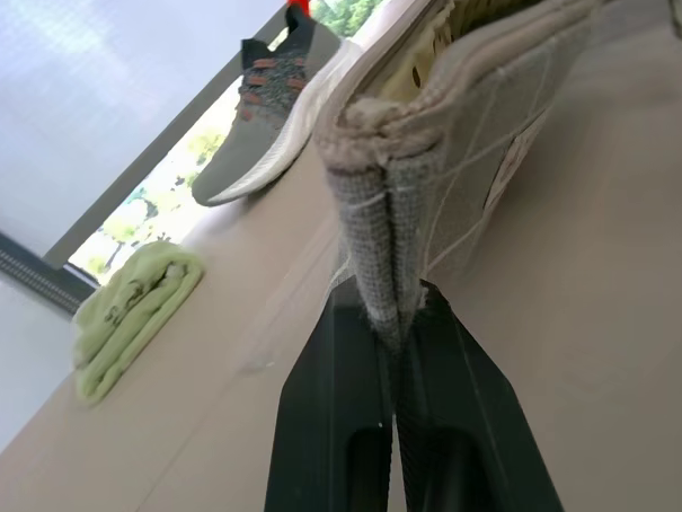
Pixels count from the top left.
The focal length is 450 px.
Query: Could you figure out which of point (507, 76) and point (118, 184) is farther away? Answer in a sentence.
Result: Point (118, 184) is the farther one.
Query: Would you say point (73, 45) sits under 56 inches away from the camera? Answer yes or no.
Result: yes
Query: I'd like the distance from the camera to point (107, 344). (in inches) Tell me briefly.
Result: Close to 15.9 inches.
